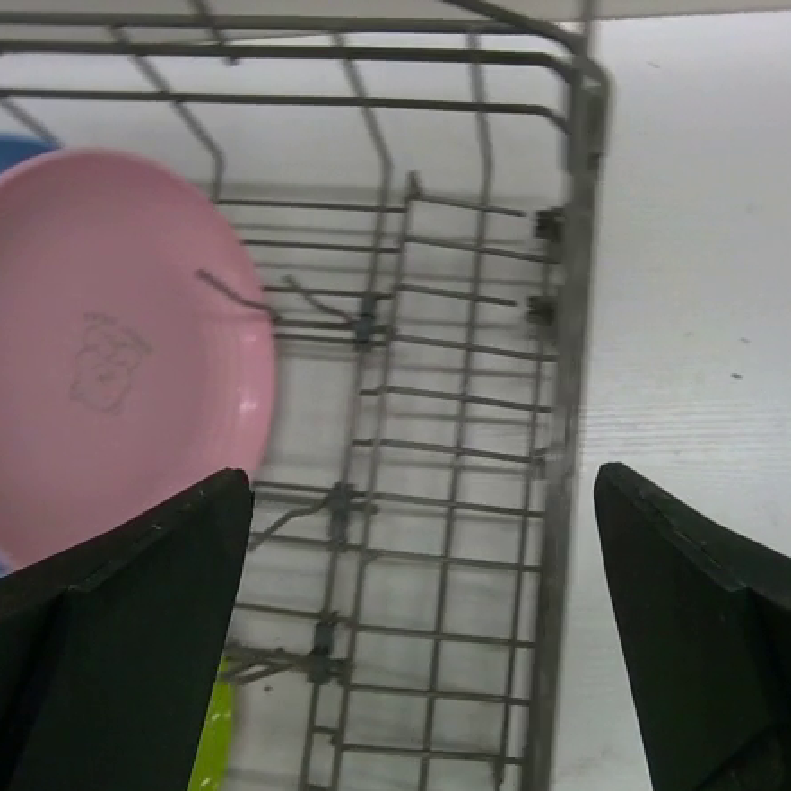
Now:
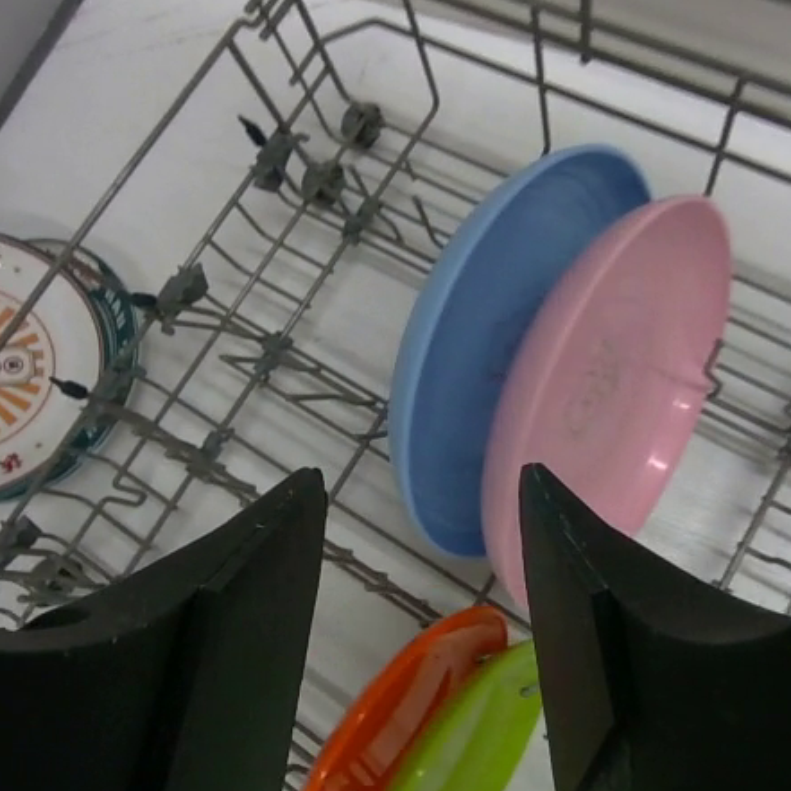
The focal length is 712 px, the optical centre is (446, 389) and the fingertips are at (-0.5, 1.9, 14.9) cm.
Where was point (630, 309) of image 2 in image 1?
[102, 274]
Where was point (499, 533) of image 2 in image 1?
out of view
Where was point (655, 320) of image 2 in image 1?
[159, 272]
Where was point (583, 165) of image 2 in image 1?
out of view
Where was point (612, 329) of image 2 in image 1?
[89, 299]
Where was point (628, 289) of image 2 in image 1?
[75, 257]
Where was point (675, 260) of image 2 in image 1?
[125, 213]
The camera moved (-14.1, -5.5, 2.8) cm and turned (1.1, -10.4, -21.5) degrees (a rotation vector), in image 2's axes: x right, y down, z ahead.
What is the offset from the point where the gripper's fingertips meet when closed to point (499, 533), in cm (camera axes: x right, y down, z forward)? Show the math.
Match in image 1: out of view, so can't triangulate
Estimated depth ≈ 26.5 cm
Right of the camera = (x - centre x) · depth / focal length = (499 - 446) · 26.5 / 712 = 2.0 cm
Down from the camera = (y - centre y) · depth / focal length = (533 - 389) · 26.5 / 712 = 5.4 cm
From the fingertips = (right, down, depth) - fingertips = (2.0, 5.4, 26.5) - (-0.5, 1.9, 14.9) = (2.5, 3.5, 11.6) cm
Would closing now pinch that exact spot? no
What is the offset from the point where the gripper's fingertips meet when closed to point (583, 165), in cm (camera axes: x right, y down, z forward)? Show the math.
Match in image 1: out of view, so can't triangulate
Estimated depth ≈ 29.4 cm
Right of the camera = (x - centre x) · depth / focal length = (583 - 446) · 29.4 / 712 = 5.7 cm
Down from the camera = (y - centre y) · depth / focal length = (165 - 389) · 29.4 / 712 = -9.2 cm
From the fingertips = (right, down, depth) - fingertips = (5.7, -9.2, 29.4) - (-0.5, 1.9, 14.9) = (6.2, -11.1, 14.5) cm
Would closing now pinch that exact spot? no
